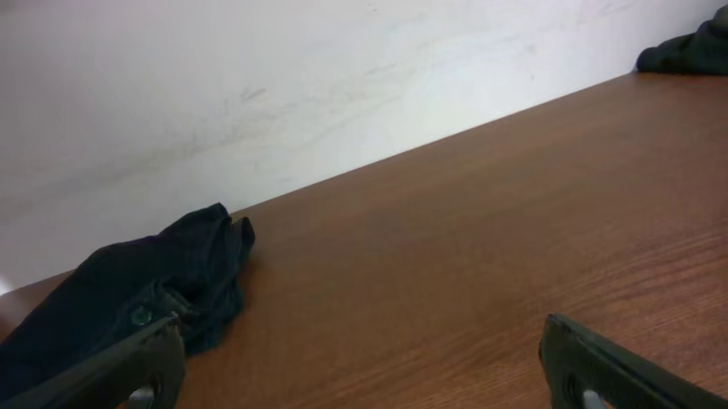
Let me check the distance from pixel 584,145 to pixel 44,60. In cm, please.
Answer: 72.2cm or so.
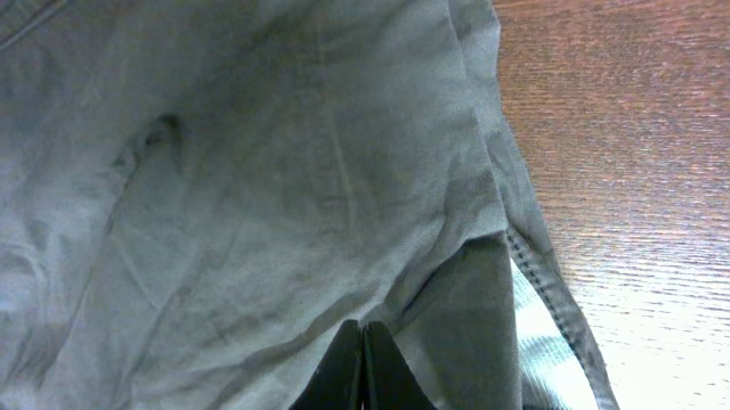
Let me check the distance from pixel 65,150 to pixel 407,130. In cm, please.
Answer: 17.7cm or so.
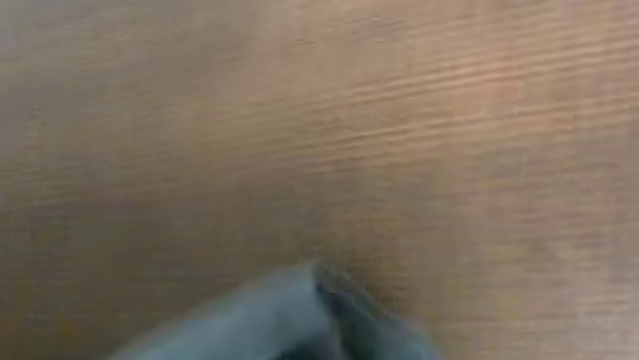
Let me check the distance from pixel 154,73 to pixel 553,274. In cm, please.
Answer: 13.1cm or so.
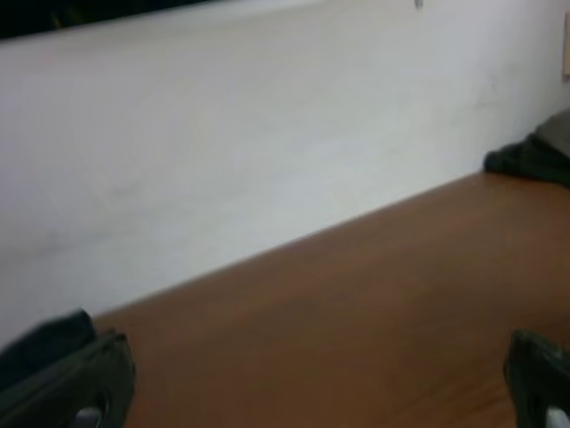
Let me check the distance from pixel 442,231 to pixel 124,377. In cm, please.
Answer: 56.7cm or so.
